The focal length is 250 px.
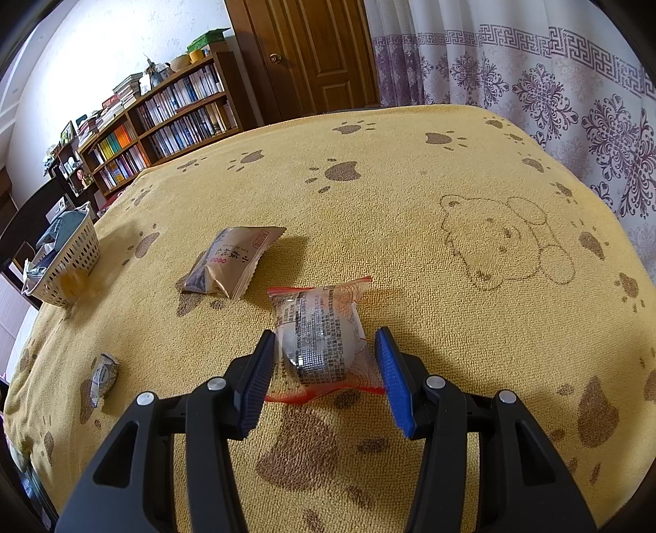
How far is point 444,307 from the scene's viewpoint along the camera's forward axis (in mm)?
126

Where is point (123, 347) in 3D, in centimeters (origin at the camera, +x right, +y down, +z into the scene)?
(-17.1, 6.5, 15.4)

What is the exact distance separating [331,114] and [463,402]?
0.451 m

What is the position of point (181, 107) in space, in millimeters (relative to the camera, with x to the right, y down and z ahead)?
(-932, -1049, 1173)

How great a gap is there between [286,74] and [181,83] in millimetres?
676

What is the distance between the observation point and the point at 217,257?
16.5cm

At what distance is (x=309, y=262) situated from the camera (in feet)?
0.560

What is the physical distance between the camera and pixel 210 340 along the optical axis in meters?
0.145

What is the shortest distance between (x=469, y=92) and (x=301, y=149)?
0.651 m

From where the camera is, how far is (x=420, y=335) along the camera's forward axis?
12.0 cm

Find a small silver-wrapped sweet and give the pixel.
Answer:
(103, 374)

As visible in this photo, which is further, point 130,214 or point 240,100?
point 240,100

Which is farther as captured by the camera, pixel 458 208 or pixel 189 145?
pixel 189 145

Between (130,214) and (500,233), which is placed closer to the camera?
(500,233)

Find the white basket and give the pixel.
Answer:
(80, 250)

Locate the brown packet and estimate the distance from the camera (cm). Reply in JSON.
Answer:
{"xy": [236, 262], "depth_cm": 16.1}

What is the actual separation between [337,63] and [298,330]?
5.336 ft

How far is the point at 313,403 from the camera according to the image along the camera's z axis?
10.9cm

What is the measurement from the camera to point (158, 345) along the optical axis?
0.492 feet

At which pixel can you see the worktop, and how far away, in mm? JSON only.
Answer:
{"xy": [472, 172], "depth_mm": 205}

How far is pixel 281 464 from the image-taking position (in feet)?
0.297
